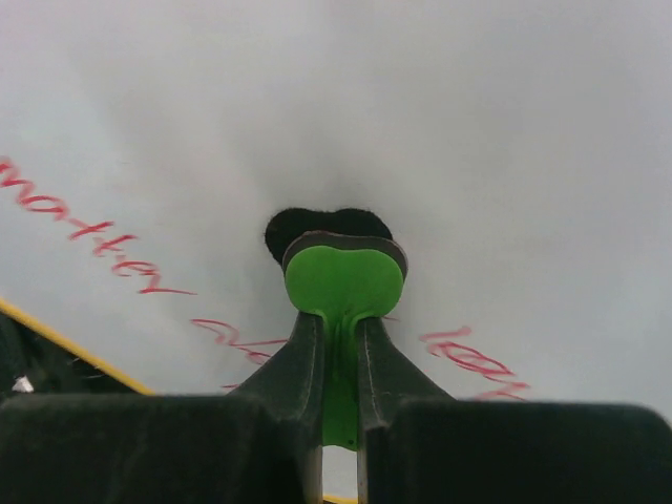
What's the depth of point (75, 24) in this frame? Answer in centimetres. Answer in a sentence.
In this image, the depth of point (75, 24) is roughly 12.7 centimetres.
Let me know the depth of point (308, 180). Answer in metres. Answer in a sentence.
The distance from the camera to point (308, 180) is 0.140 metres.
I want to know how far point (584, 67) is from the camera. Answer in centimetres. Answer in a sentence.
Point (584, 67) is at a depth of 10.7 centimetres.
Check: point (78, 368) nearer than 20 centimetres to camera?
no
